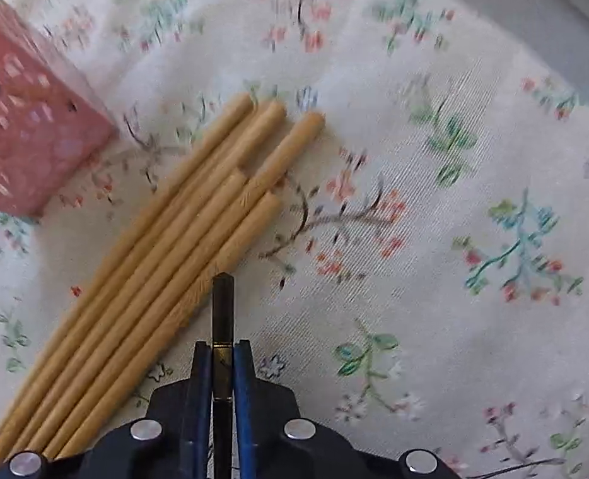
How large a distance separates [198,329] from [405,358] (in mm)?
78

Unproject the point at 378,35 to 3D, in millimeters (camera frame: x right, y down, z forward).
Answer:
(42, -92, 158)

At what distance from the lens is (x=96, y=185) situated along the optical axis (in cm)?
16.2

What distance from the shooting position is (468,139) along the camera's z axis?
14.3 centimetres

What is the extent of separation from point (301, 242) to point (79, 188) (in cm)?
10.9

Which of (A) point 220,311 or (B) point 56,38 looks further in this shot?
(B) point 56,38

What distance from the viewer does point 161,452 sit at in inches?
2.46

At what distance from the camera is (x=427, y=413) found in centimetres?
12.4

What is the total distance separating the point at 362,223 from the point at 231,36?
0.360 ft

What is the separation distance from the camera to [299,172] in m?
0.15

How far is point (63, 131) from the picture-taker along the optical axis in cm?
14.1

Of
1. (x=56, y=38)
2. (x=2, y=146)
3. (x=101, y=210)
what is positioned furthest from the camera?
(x=56, y=38)

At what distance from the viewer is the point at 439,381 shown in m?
0.13

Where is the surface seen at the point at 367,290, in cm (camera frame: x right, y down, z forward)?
(2.7, 1.8, 13.8)

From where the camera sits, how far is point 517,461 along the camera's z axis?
0.11 metres

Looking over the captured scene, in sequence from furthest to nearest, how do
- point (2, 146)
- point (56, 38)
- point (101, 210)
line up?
1. point (56, 38)
2. point (101, 210)
3. point (2, 146)

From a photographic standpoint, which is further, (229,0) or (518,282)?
(229,0)

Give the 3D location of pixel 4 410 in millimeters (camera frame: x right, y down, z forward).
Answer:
(-150, 91, 148)

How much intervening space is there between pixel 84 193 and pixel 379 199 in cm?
13.2

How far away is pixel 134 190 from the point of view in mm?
159

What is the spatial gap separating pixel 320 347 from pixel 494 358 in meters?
0.07

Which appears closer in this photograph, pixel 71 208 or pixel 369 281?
pixel 369 281

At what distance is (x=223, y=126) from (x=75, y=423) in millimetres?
147
